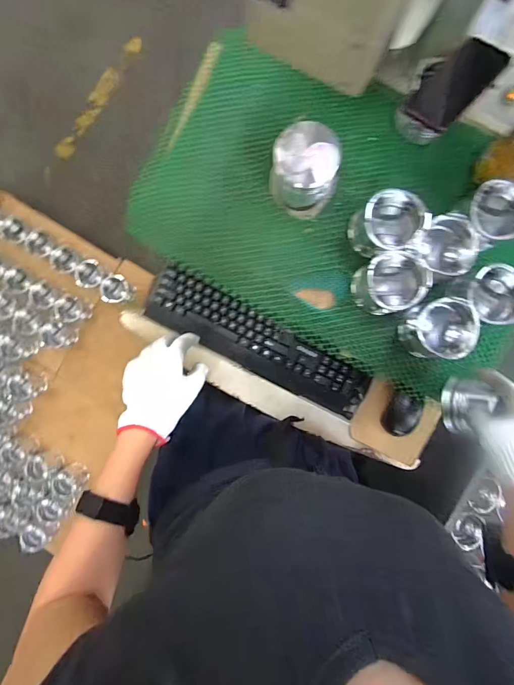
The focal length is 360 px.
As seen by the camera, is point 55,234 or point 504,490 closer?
point 504,490

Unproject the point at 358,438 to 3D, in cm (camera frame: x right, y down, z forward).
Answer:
(20.9, 19.7, 73.5)

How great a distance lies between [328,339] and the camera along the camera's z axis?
0.62 m

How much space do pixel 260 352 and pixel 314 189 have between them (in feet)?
1.02

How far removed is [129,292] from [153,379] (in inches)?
33.69

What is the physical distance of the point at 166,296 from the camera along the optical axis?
71.0 cm

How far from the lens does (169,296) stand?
27.92 inches

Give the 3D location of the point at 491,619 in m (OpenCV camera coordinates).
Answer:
(0.148, 0.175, 0.226)

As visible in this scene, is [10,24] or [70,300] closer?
[70,300]

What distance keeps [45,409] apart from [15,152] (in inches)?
47.91

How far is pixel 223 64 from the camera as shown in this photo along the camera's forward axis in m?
0.56

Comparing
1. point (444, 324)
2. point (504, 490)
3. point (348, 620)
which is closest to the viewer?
point (348, 620)

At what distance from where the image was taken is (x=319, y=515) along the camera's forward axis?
0.843 feet

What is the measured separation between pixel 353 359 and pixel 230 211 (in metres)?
0.34

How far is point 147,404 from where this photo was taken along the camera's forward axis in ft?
1.47

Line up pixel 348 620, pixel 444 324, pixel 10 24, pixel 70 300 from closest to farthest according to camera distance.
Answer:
1. pixel 348 620
2. pixel 444 324
3. pixel 70 300
4. pixel 10 24

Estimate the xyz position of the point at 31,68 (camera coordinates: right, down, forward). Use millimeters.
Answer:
(-981, -1192, 1556)

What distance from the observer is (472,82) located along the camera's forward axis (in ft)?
1.83

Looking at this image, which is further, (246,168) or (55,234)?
(55,234)

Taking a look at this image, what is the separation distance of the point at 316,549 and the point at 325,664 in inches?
2.44

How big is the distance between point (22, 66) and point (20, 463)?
1.65 metres

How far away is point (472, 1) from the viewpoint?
0.46 metres

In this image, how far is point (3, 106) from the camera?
1.57m
